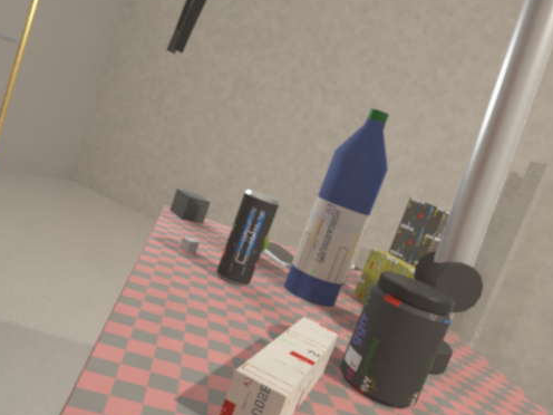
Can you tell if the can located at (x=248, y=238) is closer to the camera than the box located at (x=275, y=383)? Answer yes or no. no
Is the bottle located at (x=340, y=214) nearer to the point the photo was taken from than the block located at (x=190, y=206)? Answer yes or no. yes
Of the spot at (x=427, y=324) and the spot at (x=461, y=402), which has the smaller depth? the spot at (x=427, y=324)
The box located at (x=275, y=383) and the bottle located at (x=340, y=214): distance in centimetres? ~43.1 cm
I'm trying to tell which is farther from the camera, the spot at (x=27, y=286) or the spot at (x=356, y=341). the spot at (x=27, y=286)
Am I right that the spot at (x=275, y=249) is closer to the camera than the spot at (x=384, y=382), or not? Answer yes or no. no
